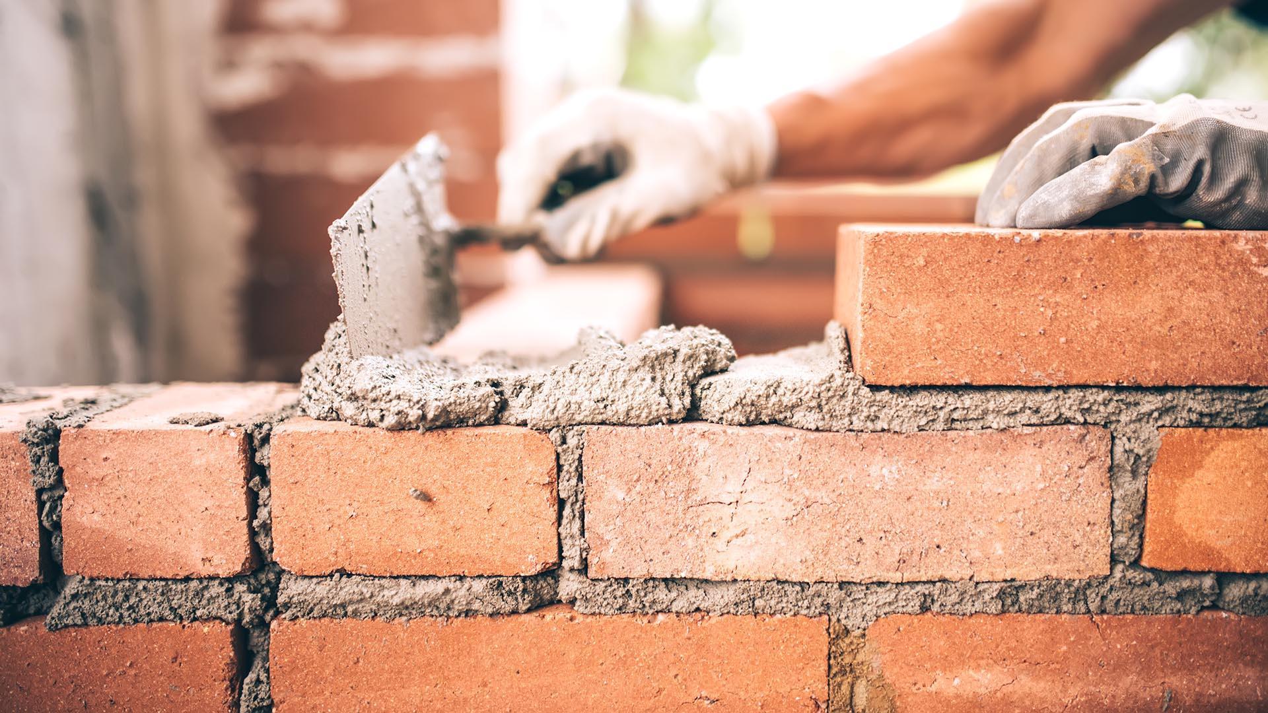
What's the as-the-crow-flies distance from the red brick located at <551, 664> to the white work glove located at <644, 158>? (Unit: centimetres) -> 29.4
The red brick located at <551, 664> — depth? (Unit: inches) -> 14.1
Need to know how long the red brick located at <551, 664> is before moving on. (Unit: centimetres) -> 22.3
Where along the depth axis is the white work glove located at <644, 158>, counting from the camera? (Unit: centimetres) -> 52.4
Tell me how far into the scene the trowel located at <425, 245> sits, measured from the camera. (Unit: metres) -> 0.442
